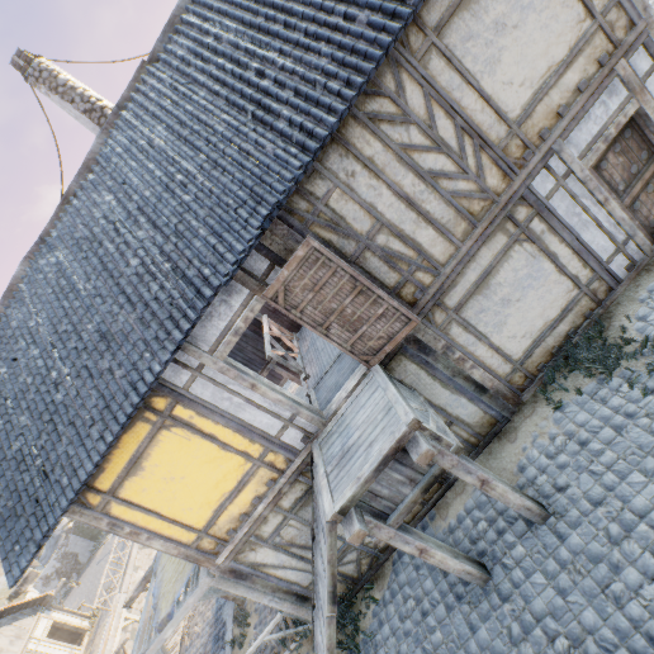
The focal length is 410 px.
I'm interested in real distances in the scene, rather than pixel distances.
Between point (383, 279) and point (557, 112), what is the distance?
142 inches

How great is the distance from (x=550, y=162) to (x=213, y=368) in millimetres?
6211

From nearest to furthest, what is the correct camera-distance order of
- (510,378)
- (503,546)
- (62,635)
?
(503,546) → (510,378) → (62,635)

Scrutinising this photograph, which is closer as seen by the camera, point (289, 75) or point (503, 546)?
point (289, 75)

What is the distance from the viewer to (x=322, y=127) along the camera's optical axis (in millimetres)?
5187

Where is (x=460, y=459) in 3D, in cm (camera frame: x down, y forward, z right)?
(181, 544, 183)

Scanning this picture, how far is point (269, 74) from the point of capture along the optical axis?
5812mm

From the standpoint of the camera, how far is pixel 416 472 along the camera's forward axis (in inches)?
217

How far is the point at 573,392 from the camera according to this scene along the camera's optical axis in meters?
6.93

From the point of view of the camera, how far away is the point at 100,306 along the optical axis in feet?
21.9

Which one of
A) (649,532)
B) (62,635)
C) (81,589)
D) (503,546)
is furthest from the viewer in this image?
(81,589)

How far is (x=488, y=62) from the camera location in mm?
5713

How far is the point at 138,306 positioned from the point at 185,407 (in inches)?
69.3

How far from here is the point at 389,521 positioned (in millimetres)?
5618

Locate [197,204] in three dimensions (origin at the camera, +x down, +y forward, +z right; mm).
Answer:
(-1791, 6046, -1900)

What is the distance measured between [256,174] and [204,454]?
4606mm

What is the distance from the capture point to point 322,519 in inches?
236

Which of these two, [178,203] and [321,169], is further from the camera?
[178,203]

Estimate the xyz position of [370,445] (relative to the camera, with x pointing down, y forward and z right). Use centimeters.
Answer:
(166, 564, 62)

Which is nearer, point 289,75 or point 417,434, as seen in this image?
point 417,434

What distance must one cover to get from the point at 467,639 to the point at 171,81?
33.4 feet

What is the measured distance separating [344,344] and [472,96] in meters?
4.09

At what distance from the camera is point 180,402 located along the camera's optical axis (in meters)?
6.55
